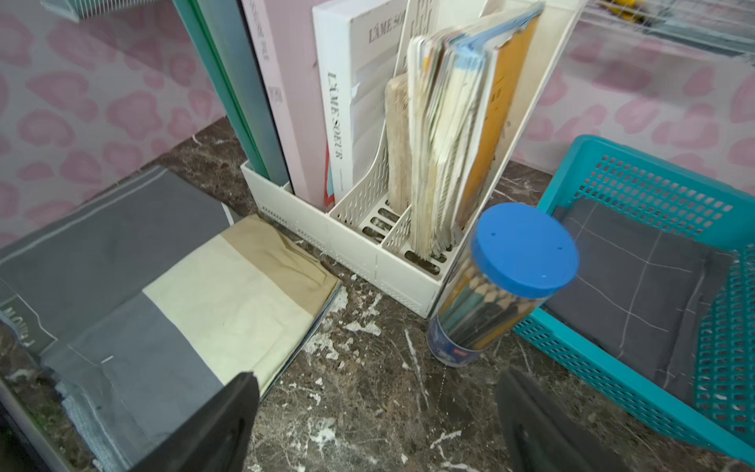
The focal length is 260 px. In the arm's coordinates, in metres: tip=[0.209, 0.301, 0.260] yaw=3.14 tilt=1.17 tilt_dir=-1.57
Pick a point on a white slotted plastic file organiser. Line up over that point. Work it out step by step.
White slotted plastic file organiser: pixel (373, 256)
Going straight down, the gripper lands at: (377, 447)
Gap right in the image ≈ -0.003 m
Gap up in the image ≈ 0.174 m
Image right, in the arm's axes = (cos(yaw), sin(yaw)) = (cos(3.14), sin(3.14)) = (-1.000, 0.002)
Image up, in the arm's axes = (-sin(yaw), cos(yaw)) = (-0.002, -1.000)
Move = gap right × image right + gap up × image up = -0.003 × (-1.000, 0.002) + 0.174 × (-0.002, -1.000) = (0.003, -0.174) m
New position = tip + move = (0.209, 0.301) + (0.003, -0.174) = (0.212, 0.127) m
Distance to move = √(0.003² + (-0.174)²) = 0.174 m
Lined up before the move (within 0.02 m)? 0.174 ≥ 0.02, so no
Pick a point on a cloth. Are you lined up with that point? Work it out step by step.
Cloth: pixel (635, 302)
Going straight down, the gripper lands at: (377, 447)
Gap right in the image ≈ 0.327 m
Gap up in the image ≈ 0.137 m
Image right, in the arm's axes = (cos(yaw), sin(yaw)) = (cos(3.14), sin(3.14)) = (-1.000, 0.002)
Image up, in the arm's axes = (-sin(yaw), cos(yaw)) = (-0.002, -1.000)
Move = gap right × image right + gap up × image up = 0.327 × (-1.000, 0.002) + 0.137 × (-0.002, -1.000) = (-0.327, -0.136) m
New position = tip + move = (0.209, 0.301) + (-0.327, -0.136) = (-0.118, 0.165) m
Distance to move = √((-0.327)² + (-0.136)²) = 0.354 m
Lined up (within 0.02 m)? 0.354 ≥ 0.02, so no
